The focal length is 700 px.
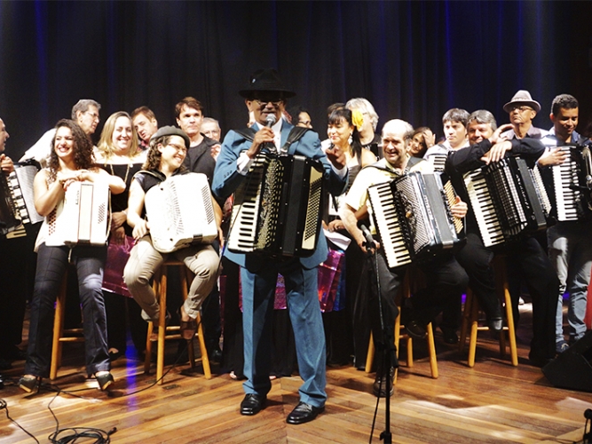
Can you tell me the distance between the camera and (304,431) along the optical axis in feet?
11.3

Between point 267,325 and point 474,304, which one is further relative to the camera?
point 474,304

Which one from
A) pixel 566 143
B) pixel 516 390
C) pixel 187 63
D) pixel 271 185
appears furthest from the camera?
pixel 187 63

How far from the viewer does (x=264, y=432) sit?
3427 millimetres

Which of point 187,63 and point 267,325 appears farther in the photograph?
point 187,63

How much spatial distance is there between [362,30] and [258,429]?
518 centimetres

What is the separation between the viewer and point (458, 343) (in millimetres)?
5307

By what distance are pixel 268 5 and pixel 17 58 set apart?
2485 mm

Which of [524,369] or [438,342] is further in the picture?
[438,342]

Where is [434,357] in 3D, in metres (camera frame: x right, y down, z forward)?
(0.87, 0.85, 4.41)

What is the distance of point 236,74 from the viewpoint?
696cm

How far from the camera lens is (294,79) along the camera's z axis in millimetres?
7201

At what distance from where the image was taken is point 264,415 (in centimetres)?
368

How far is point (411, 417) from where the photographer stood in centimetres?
365

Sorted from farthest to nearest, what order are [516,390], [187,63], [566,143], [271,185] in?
[187,63] > [566,143] > [516,390] > [271,185]

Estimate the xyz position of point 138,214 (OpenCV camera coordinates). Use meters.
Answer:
(-1.00, -0.05, 4.41)

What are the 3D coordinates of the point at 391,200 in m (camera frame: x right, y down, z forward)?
(0.57, -0.13, 4.13)

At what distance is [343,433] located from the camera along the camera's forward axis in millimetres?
3410

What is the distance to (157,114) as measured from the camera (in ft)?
21.8

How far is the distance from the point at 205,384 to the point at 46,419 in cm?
100

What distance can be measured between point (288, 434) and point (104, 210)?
180 cm

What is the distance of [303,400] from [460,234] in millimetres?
1435

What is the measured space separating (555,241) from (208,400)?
2.75 metres
